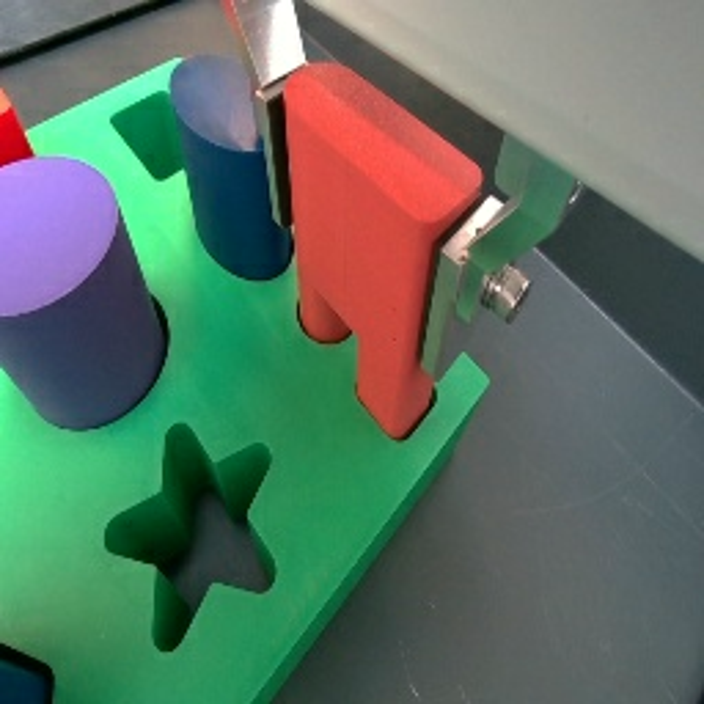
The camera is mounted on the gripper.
Is it the point at (675, 501) or the purple cylinder @ (72, 290) that's closer to the camera?
Answer: The purple cylinder @ (72, 290).
Out of the point at (361, 125) and the point at (600, 411), which one is the farther away?
Answer: The point at (600, 411).
I'm trying to figure out if the point at (70, 331) or the point at (496, 133) is closer to the camera. Which?
Answer: The point at (70, 331).
Which one's nearer, the point at (408, 86) or the point at (375, 543)?
Answer: The point at (375, 543).
Roughly how far is the purple cylinder @ (72, 290) from the point at (675, 501) in the actual scene, in inches? Roughly is fine. Say it as you would aloud.
Answer: Eleven inches.
How long would a straight line from the point at (375, 543) to the point at (361, 125) be, in inches? Roughly is fine. Say it as you would aloud.
Answer: Four inches.
